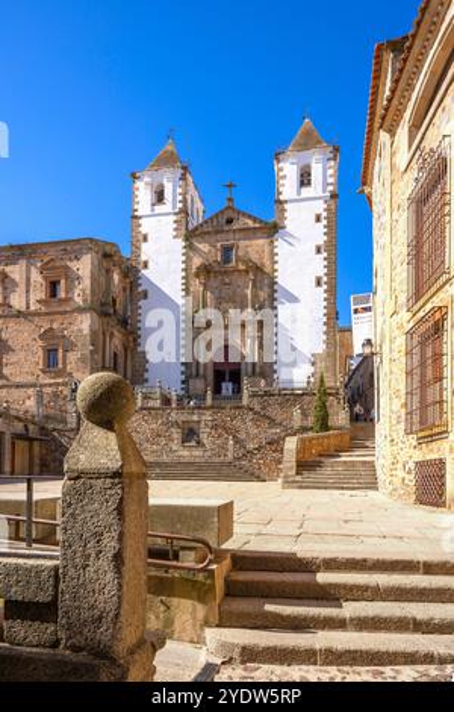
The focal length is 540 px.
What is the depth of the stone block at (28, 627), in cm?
297.7
